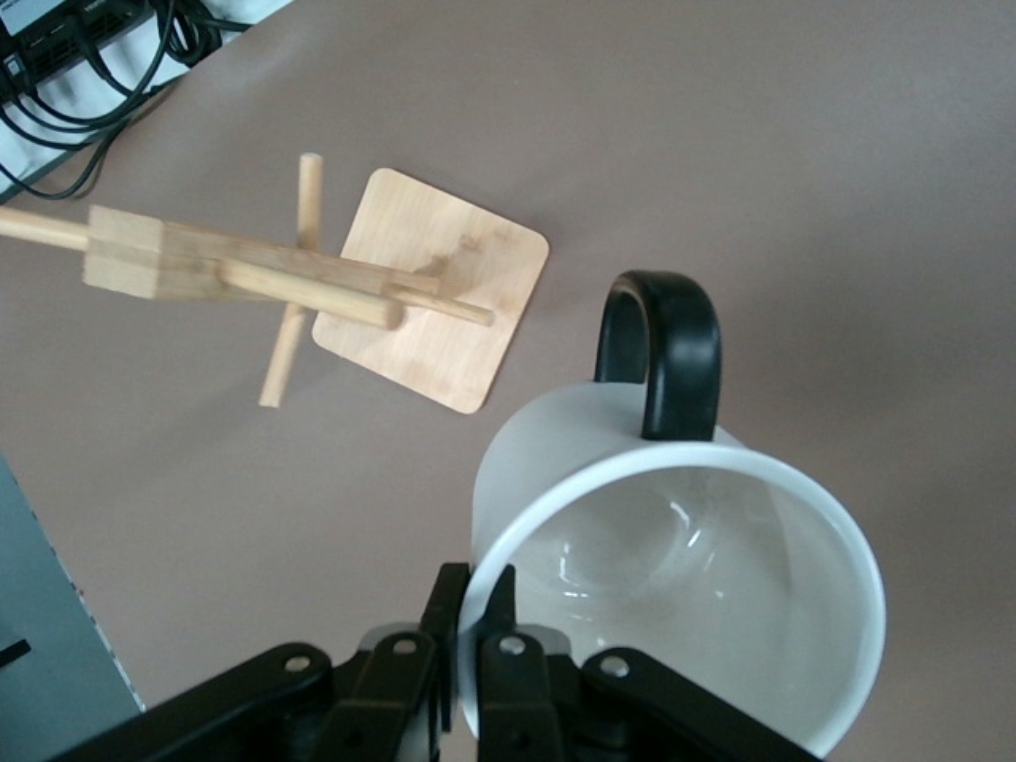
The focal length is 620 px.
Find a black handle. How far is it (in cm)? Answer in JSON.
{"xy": [661, 329], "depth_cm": 13.7}
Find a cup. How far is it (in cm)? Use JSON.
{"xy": [654, 535], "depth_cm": 21.4}
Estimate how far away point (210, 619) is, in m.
0.59
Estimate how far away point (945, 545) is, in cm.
48.4
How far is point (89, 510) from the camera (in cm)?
59.2
